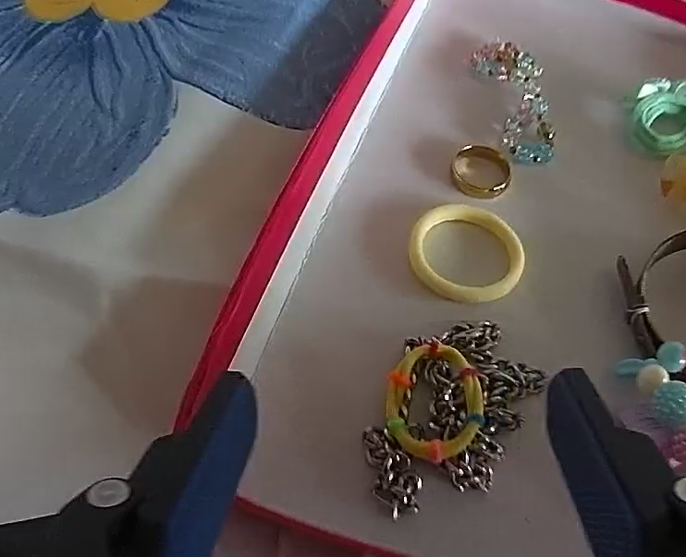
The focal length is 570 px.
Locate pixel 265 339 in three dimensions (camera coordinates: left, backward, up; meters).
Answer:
(0.022, -0.166, -0.018)

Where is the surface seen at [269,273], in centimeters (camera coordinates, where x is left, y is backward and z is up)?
(2.1, -16.8, 0.1)

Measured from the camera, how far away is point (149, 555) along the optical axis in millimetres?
74

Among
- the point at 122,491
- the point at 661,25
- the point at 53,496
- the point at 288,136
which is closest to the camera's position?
the point at 122,491

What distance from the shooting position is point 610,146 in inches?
8.69

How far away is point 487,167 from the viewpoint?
211 millimetres

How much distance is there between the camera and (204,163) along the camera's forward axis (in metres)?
0.196

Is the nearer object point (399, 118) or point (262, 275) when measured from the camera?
point (262, 275)

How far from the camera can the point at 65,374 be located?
151 mm

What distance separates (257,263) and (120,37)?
13.8 cm

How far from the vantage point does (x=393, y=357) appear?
0.170m

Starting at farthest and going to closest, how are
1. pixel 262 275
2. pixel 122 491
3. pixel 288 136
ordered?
pixel 288 136 → pixel 262 275 → pixel 122 491

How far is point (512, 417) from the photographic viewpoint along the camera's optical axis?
159 mm

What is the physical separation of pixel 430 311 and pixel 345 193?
0.052 meters

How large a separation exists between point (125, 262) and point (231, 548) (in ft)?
0.301

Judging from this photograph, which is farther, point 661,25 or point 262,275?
point 661,25

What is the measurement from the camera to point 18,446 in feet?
0.441

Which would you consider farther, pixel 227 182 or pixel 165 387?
pixel 227 182

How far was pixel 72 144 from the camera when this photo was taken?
7.68 inches

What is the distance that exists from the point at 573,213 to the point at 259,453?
0.139m

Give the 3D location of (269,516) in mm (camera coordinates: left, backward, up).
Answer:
(19, -138, -60)

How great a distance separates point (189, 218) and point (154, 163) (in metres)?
0.028

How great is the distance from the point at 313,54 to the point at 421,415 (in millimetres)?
152
